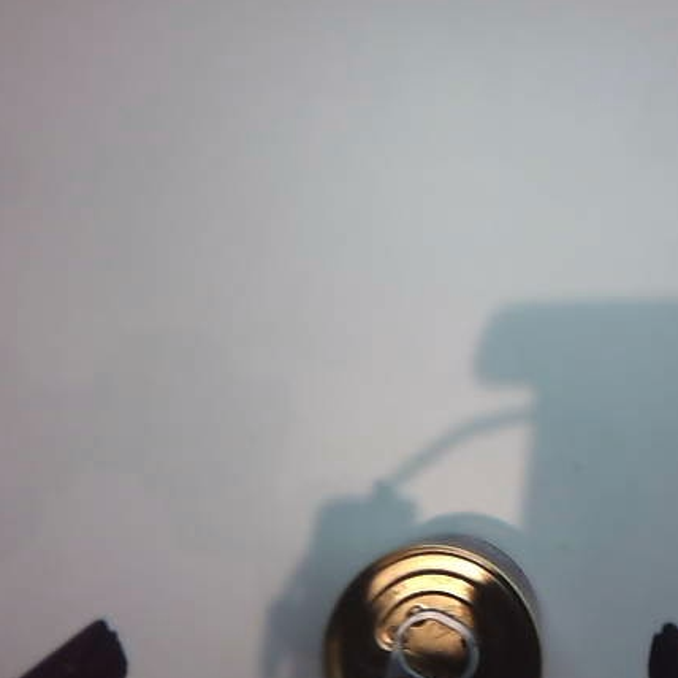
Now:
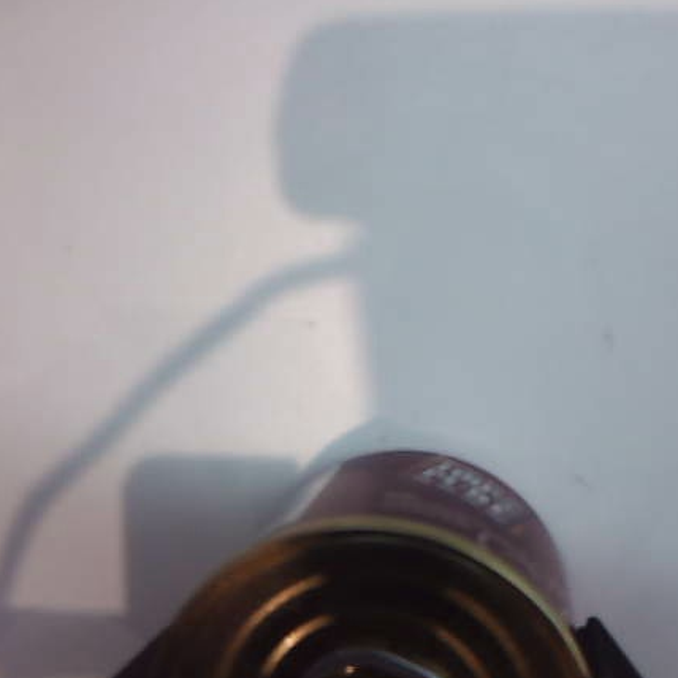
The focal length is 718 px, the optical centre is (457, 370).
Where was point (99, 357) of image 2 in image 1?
[296, 479]
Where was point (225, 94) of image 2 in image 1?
[375, 350]
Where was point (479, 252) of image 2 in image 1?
[497, 429]
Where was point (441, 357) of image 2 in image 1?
[476, 483]
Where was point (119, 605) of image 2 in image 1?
[288, 625]
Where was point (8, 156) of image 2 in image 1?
[265, 376]
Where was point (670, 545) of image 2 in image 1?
[601, 594]
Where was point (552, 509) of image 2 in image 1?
[535, 570]
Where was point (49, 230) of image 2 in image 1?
[280, 413]
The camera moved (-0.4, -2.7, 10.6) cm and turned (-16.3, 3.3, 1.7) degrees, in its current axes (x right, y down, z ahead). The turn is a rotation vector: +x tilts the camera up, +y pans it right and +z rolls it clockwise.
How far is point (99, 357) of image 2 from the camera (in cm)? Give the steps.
Same point in image 1: (296, 479)
Lens distortion: small
Corrected for the turn = (296, 479) rotated by (16.3, -3.3, -1.7) degrees = (253, 279)
Disparity in x = 253 − 99 = 154 px
Pixels from centre = 253 − 457 = -204 px
Depth = (focal length × move right − pixels from centre × move ahead) / disparity = (718 × (-0.4) − (-204) × 10.6) / 154 = (-287.2 − (-2162.4)) / 154 = 1875.2 / 154 = 12.2 cm
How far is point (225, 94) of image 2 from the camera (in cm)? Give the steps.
Same point in image 1: (375, 350)
Lens distortion: small
Corrected for the turn = (375, 350) rotated by (16.3, -3.3, -1.7) degrees = (324, 140)
Disparity in x = 324 − 225 = 99 px
Pixels from centre = 324 − 457 = -133 px
Depth = (focal length × move right − pixels from centre × move ahead) / disparity = (718 × (-0.4) − (-133) × 10.6) / 99 = (-287.2 − (-1409.8)) / 99 = 1122.6 / 99 = 11.3 cm
